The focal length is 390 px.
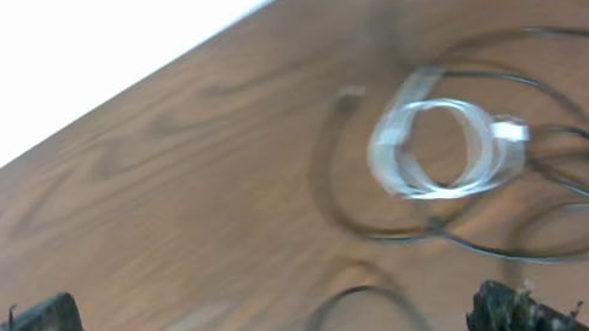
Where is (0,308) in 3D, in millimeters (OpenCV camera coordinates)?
(-363, 177, 448)

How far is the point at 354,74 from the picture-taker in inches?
17.44

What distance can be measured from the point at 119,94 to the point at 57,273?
9.37 inches

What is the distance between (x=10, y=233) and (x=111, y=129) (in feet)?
0.624

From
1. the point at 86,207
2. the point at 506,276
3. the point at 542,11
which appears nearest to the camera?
the point at 506,276

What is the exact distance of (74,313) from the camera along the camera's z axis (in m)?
0.090

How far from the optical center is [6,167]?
0.511 metres

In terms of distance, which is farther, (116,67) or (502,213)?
(116,67)

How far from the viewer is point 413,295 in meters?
0.363

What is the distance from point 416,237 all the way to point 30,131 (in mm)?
484

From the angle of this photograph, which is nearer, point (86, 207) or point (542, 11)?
point (542, 11)

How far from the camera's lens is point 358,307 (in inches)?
14.52

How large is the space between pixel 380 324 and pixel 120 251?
295mm

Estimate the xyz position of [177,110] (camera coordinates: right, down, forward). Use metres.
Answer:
(-0.145, -0.068, 0.479)

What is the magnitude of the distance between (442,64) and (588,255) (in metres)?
0.220

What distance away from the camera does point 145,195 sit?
0.452 metres

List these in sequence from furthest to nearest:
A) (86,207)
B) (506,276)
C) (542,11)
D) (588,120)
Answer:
(86,207), (542,11), (588,120), (506,276)

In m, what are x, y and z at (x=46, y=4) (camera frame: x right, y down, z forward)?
(-0.240, -0.157, 0.368)

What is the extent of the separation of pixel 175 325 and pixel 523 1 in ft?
1.621

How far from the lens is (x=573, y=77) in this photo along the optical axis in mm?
393

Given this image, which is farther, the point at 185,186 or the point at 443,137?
the point at 185,186

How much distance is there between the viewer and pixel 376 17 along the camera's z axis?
45.9 centimetres

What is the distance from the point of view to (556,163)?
1.224 feet
